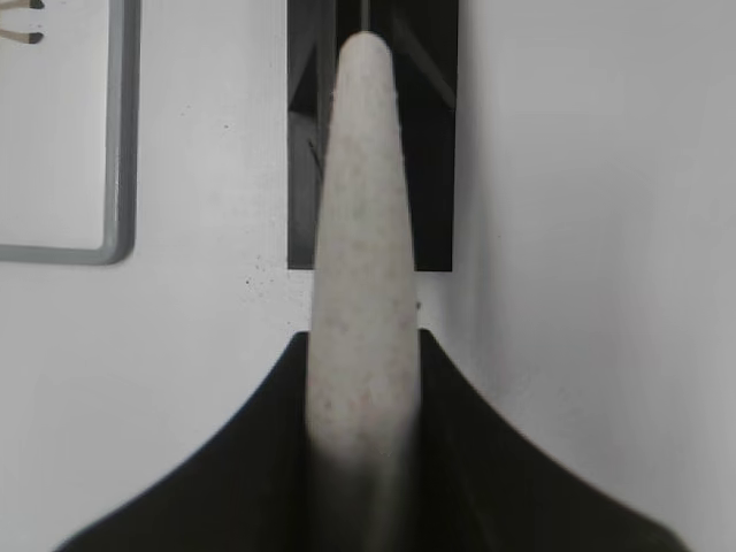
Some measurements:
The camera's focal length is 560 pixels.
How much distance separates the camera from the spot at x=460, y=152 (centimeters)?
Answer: 26.8 centimeters.
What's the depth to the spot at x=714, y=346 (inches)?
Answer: 10.7 inches.
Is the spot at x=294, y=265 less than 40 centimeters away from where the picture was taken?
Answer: Yes.
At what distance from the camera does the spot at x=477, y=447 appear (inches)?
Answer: 3.0 inches.
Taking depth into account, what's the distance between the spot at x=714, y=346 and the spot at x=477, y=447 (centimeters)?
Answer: 24.6 centimeters.
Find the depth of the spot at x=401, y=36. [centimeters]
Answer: 15.4 centimeters.
